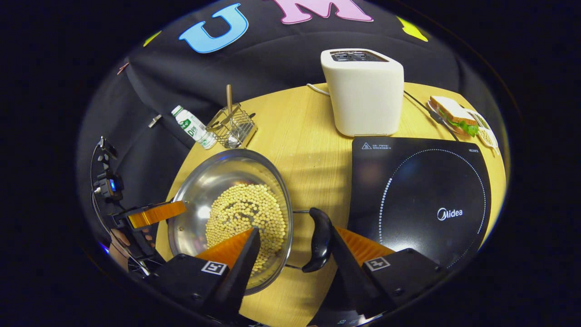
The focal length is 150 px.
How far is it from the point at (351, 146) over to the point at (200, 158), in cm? about 43.8 cm
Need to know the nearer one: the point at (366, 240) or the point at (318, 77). the point at (366, 240)
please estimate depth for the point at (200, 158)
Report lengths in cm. about 41.1 cm
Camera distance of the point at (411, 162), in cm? about 14.6 cm
